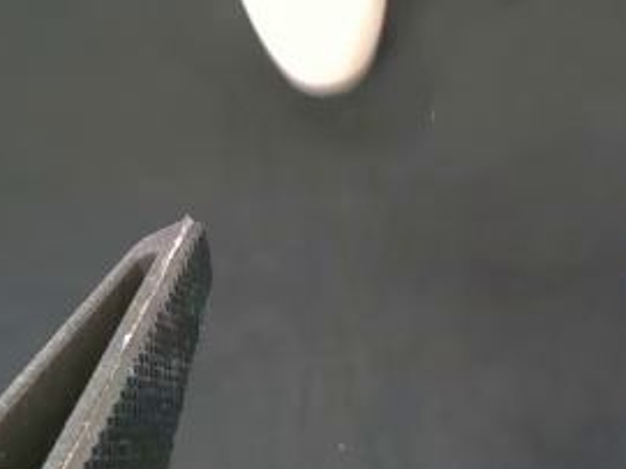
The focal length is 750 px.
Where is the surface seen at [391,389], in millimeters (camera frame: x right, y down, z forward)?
(37, 71, 339)

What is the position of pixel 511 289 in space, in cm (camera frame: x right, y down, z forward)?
(9.6, 2.7, 34.8)

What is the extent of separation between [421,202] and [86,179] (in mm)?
170

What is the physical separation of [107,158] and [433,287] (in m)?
0.180

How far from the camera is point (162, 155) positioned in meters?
0.400

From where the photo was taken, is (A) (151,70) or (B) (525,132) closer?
(B) (525,132)

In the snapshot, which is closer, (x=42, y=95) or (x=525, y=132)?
(x=525, y=132)

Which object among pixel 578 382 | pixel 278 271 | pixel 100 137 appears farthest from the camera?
pixel 100 137

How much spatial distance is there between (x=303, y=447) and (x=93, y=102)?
0.700 feet

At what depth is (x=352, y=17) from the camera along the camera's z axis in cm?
34.7

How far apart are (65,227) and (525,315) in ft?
0.753

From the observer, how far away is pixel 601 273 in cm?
34.5

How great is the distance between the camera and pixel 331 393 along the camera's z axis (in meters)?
0.342

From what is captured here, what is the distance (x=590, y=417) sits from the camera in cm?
32.1

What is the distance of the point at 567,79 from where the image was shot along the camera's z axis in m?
0.387

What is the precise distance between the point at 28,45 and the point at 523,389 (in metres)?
0.319

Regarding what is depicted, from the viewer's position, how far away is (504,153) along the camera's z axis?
37.6cm

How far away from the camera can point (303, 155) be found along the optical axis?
0.390m

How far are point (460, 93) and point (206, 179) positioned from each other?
139 mm

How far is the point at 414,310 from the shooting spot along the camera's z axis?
351 millimetres

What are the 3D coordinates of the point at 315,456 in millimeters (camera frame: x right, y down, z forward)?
(2, 100, 332)

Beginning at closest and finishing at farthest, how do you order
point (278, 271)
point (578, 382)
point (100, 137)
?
point (578, 382), point (278, 271), point (100, 137)

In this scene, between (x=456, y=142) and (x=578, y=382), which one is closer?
(x=578, y=382)
